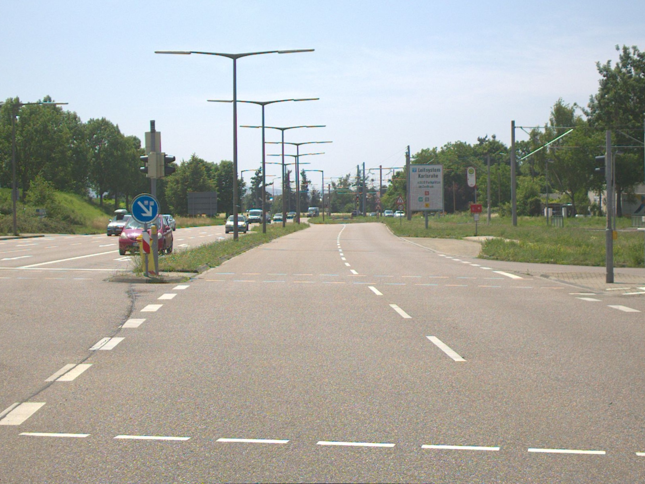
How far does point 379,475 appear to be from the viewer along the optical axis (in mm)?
8166

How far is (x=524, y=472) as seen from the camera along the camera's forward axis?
8206 millimetres

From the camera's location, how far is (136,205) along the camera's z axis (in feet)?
101

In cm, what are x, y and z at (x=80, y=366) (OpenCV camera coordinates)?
(-242, 123, 1382)

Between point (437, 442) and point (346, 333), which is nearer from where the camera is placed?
point (437, 442)

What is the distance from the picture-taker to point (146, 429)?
973cm

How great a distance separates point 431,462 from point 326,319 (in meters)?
11.5

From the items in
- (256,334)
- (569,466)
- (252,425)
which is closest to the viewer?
(569,466)

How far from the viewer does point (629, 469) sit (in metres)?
8.36

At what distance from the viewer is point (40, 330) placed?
17937 mm

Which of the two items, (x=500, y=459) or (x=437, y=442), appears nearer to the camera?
(x=500, y=459)

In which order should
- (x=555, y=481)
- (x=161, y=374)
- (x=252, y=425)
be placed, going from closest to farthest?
1. (x=555, y=481)
2. (x=252, y=425)
3. (x=161, y=374)

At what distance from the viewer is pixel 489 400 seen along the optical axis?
450 inches

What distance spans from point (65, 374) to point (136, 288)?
14.4 meters

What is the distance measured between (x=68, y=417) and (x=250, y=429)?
1457 mm

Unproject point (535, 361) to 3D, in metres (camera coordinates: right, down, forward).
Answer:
(2.23, 1.24, 14.49)

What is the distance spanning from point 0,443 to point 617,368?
6852mm

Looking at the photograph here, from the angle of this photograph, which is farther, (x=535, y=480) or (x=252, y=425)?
(x=252, y=425)

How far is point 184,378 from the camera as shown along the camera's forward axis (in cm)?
1269

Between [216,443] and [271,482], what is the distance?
1.24 m

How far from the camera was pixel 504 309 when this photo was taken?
22192 mm

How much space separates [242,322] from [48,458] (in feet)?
35.3

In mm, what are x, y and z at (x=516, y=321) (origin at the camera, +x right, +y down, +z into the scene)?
(2780, 1136, 19831)
